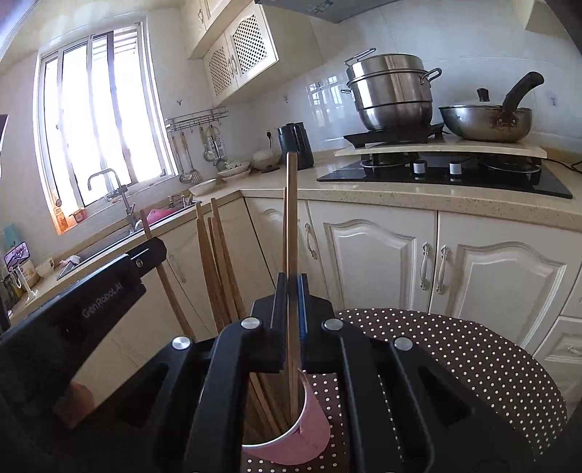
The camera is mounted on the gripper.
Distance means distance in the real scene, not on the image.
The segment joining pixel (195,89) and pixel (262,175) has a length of 3 feet.
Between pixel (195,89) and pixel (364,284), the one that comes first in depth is pixel (364,284).
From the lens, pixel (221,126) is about 5 feet away.
